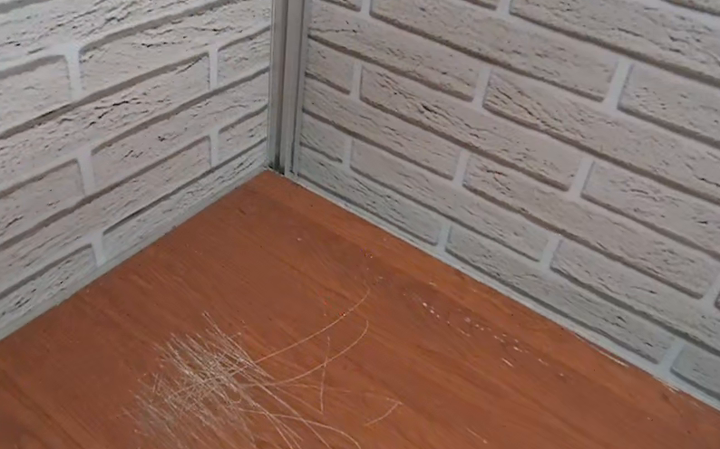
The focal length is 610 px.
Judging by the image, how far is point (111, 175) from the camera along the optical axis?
592 millimetres

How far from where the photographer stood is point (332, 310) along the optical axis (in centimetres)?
60.8

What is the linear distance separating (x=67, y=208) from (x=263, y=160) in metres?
0.295

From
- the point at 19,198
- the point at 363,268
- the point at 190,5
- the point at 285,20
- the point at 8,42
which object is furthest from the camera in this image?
the point at 285,20

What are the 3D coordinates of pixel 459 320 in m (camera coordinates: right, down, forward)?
(0.098, 0.092, 0.621)

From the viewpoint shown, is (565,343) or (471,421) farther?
(565,343)

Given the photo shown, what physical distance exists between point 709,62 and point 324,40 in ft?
1.292

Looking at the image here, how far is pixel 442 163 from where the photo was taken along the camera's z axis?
699mm

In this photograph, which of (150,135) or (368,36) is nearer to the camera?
(150,135)

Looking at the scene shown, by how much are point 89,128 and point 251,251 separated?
0.202 metres

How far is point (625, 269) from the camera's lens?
0.629m

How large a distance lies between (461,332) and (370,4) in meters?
0.341

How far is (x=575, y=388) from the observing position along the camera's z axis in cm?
57.4

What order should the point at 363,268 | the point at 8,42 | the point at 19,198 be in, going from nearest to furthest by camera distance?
the point at 8,42 < the point at 19,198 < the point at 363,268

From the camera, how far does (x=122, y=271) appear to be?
1.987ft

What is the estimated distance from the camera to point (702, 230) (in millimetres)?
571

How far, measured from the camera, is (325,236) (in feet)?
2.268

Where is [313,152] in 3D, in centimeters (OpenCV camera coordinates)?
(-6.5, -8.7, 80.5)

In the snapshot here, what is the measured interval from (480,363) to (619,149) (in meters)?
0.227

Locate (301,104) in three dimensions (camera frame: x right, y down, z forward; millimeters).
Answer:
(-78, -142, 778)

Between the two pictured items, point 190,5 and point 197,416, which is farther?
point 190,5

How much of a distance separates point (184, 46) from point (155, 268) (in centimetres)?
21.4

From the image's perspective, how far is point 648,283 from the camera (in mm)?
623
